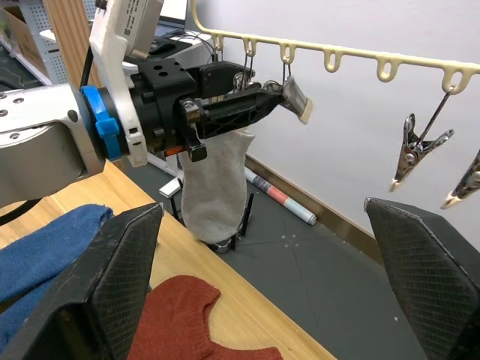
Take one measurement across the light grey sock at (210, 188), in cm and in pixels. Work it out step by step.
True size ≈ 7.5 cm
Endpoints: (183, 186), (246, 192)
Apparent size = √((246 - 183)² + (192 - 186)²) = 63 px
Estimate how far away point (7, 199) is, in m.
0.16
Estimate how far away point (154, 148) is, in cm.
19.8
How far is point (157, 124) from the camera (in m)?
0.19
